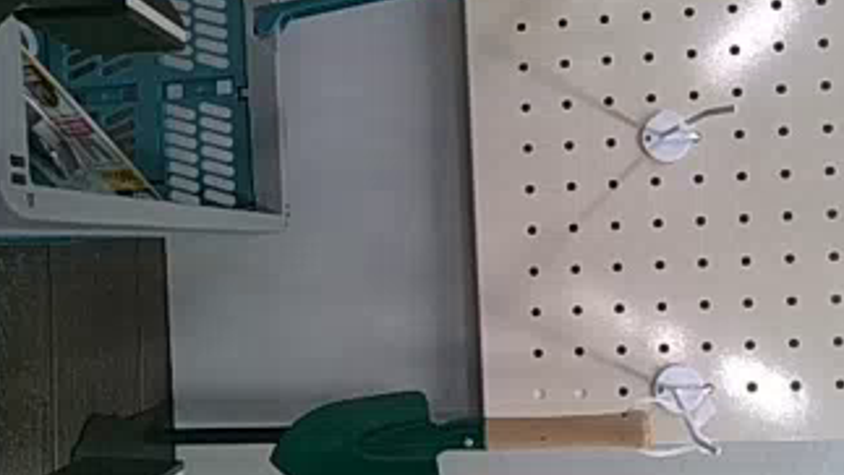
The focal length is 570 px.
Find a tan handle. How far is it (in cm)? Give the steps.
Pixel: (602, 429)
Edges: (487, 432), (651, 429)
Apparent size = √((651 - 487)² + (432 - 429)²) = 164 px
Physical size ≈ 8.7 cm
Distance from the camera = focal length · physical size / apparent size = 570 · 8.7 / 164 = 30.2 cm
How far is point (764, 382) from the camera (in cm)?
38.5
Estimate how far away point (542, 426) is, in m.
0.31
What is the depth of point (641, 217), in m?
0.39
